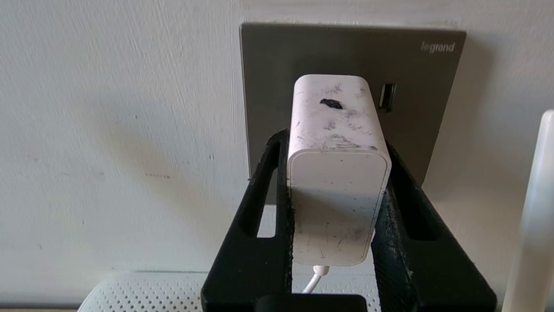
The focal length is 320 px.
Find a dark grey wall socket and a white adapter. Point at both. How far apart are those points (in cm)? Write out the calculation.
Dark grey wall socket: at (280, 72), depth ≈ 13.3 cm
White adapter: at (337, 170), depth ≈ 9.3 cm
Difference in the image plane ≈ 4.3 cm
Depth difference = 13.3 - 9.3 = 4.0 cm
Distance = sqrt(difference in the image plane^2 + depth difference^2) = sqrt(4.3^2 + 4.0^2) = 5.9 cm
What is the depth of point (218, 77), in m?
0.143
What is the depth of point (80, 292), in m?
0.218
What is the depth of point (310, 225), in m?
0.106
